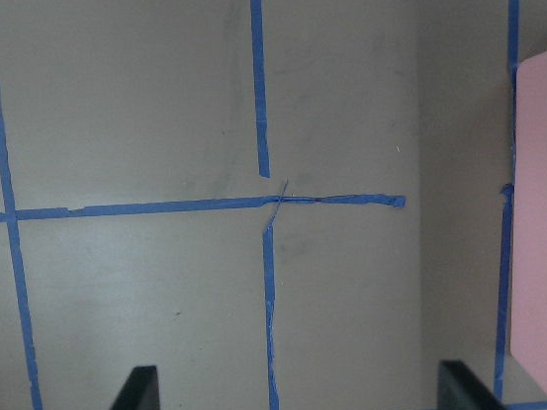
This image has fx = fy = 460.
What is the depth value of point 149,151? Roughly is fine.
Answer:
Around 43 cm
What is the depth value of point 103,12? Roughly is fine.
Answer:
Around 40 cm
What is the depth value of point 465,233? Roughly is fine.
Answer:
Around 46 cm
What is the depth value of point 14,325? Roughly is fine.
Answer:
Around 45 cm
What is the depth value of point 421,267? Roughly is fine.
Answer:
Around 46 cm
